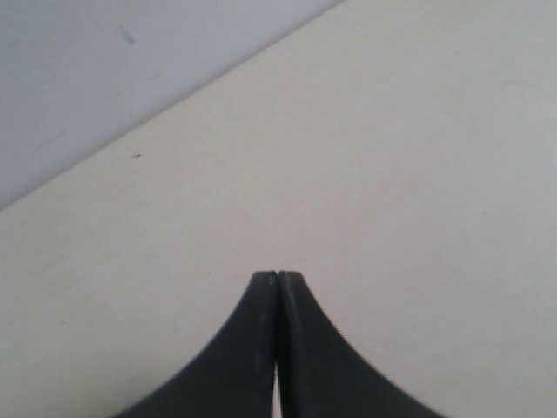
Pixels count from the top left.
The spot at pixel (135, 55) has a depth from the camera of 0.172 m.
Measured in 3D, the distance from the spot at pixel (175, 199) to the spot at pixel (479, 71) is 0.149 m.
The range from the camera to the spot at pixel (175, 199) is 0.181 m.
